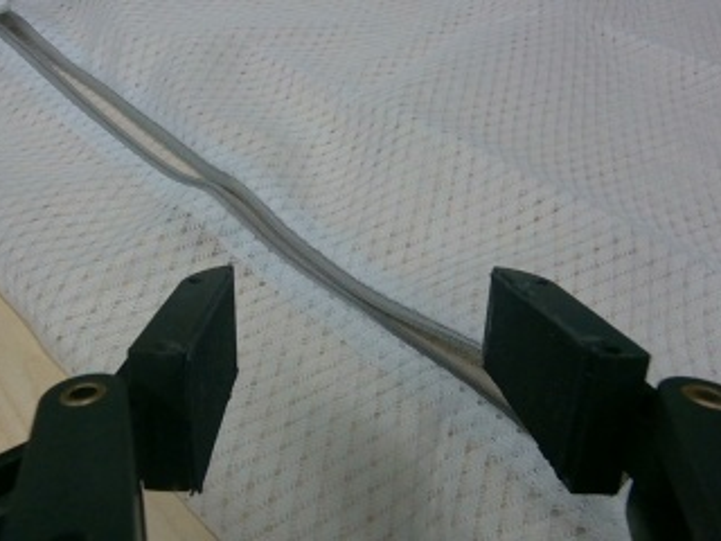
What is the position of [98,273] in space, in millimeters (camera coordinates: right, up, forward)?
(-93, -1, 165)

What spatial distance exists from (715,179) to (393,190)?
5.40 inches

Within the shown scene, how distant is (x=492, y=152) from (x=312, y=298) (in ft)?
0.33

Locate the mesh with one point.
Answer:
(519, 136)

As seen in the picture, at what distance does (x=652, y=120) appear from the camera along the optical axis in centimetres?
23.8

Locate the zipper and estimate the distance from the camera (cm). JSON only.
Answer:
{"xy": [294, 242], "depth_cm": 18.0}

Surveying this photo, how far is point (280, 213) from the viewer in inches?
7.35

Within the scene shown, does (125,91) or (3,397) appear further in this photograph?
(125,91)

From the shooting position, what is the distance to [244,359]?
0.15m

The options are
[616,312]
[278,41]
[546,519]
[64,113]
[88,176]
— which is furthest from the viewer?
[278,41]

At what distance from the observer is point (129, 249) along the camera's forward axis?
173 mm

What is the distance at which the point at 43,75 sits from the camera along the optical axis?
227 millimetres

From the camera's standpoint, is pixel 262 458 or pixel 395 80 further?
pixel 395 80

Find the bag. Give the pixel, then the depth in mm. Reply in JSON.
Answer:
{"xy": [66, 224], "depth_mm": 177}

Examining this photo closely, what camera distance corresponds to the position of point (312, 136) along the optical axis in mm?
213

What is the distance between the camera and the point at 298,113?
8.73 inches

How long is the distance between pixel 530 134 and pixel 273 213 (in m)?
0.12

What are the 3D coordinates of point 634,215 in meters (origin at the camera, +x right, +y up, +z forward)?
(0.107, 0.022, 0.201)

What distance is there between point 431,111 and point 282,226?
0.312 feet

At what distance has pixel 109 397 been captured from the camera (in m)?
0.06
